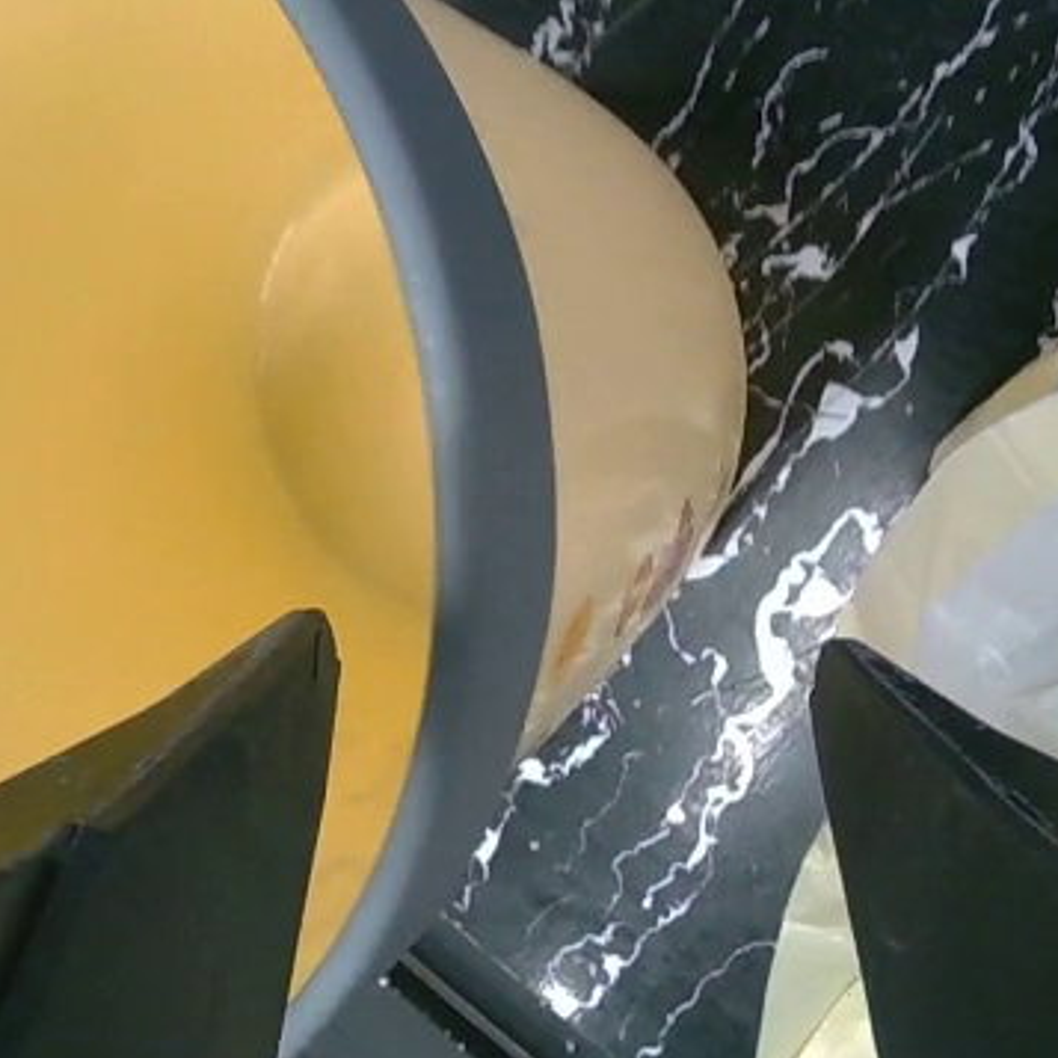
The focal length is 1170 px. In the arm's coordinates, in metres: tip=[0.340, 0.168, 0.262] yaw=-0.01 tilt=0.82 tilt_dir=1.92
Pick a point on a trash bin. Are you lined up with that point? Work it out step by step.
Trash bin: pixel (125, 288)
Going straight down, the gripper lands at: (833, 480)
Offset right in the image ≈ -0.174 m
Offset up in the image ≈ 0.059 m
Image right, in the arm's axes = (cos(yaw), sin(yaw)) = (cos(-0.01), sin(-0.01)) = (1.000, -0.010)
Image up, in the arm's axes = (-sin(yaw), cos(yaw)) = (0.010, 1.000)
Move = offset right · image right + offset up · image up = -0.174 · (1.000, -0.010) + 0.059 · (0.010, 1.000) = (-0.173, 0.061) m
Goal = tip + move = (0.340, 0.168) + (-0.173, 0.061) = (0.167, 0.229) m
Length of the move = √((-0.173)² + 0.061²) = 0.183 m
Lined up (within 0.02 m)? 0.183 ≥ 0.02, so no
